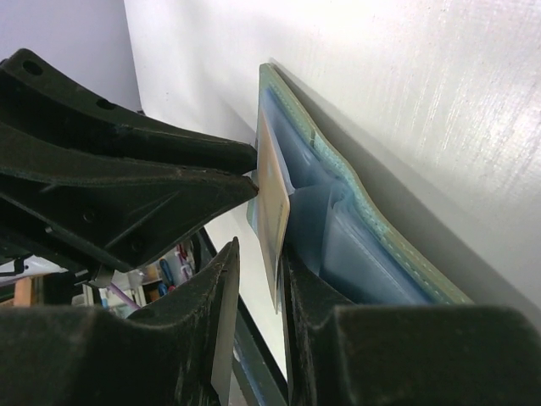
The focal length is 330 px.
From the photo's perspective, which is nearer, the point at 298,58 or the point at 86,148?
the point at 298,58

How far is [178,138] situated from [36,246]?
8.3 cm

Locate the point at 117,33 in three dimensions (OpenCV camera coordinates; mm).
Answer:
(-265, -293, 573)

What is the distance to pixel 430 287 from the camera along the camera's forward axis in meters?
0.08

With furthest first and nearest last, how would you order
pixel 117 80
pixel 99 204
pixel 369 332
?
pixel 117 80 → pixel 99 204 → pixel 369 332

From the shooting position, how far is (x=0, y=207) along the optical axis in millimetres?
144

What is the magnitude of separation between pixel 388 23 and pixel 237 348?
0.34 metres

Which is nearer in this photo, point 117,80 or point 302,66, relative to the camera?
point 302,66

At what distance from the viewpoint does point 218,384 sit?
94mm

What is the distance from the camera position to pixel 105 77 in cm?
60.4

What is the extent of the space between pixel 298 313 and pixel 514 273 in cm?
4.9

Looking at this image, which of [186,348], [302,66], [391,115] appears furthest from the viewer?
[302,66]

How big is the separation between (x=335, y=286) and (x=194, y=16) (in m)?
0.21

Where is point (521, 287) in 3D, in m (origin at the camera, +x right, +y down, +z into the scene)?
(0.055, 0.019, 0.071)

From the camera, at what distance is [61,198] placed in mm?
148

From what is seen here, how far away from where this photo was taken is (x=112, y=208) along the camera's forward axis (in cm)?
15.8

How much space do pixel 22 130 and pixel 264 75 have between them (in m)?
0.11

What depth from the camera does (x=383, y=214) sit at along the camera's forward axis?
0.11m

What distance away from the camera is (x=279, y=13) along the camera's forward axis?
5.26 inches

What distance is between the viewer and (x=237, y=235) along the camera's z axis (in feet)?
0.85

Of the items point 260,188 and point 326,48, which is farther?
point 260,188

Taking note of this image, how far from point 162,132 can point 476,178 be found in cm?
13.7

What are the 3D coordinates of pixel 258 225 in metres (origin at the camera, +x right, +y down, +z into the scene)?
(-0.007, 0.013, 0.185)
